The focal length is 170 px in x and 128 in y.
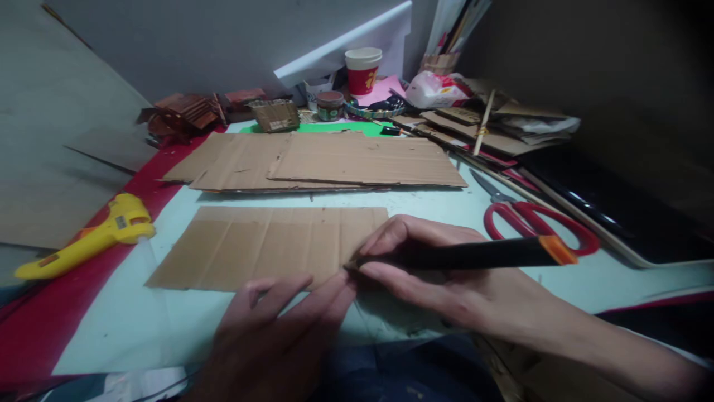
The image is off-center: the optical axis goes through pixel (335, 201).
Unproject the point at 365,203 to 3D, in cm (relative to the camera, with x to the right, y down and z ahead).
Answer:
(4.0, 0.4, 22.8)

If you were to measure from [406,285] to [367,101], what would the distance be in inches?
19.02

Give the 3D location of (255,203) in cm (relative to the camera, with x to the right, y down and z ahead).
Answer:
(-11.0, 0.5, 23.7)

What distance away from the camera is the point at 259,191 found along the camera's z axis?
0.230 m

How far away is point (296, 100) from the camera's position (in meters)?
0.453

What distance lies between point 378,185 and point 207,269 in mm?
225

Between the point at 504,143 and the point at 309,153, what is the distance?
0.911 feet

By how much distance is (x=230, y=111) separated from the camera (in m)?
0.423

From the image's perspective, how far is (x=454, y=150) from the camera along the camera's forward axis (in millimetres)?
292

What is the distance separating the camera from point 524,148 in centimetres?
23.3

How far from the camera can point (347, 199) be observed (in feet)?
0.775

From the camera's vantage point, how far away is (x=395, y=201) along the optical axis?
229mm

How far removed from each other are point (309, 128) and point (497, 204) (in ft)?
1.222

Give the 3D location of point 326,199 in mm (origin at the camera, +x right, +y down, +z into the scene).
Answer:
(-13, -3, 239)

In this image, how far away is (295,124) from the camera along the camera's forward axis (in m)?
0.361

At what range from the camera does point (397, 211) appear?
218 mm
